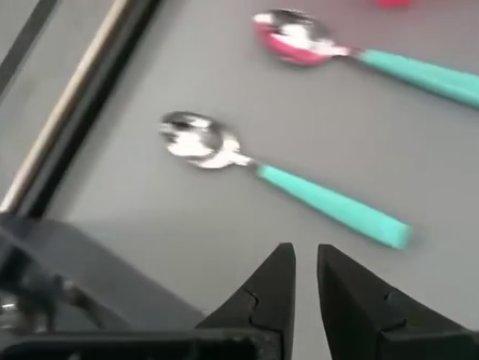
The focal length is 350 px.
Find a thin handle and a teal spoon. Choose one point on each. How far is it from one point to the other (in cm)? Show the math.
Thin handle: pixel (363, 219), depth ≈ 23.7 cm
Teal spoon: pixel (198, 139), depth ≈ 25.3 cm
Offset across the image ≈ 12.9 cm
Depth offset = 25.3 - 23.7 = 1.6 cm
Total distance = √(offset across the image² + depth offset²) = √(12.9² + 1.6²) = 13.0 cm
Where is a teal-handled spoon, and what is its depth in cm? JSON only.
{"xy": [294, 36], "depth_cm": 25.2}
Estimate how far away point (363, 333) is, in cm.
6.4
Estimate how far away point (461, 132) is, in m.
0.244
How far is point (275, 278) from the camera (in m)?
0.079
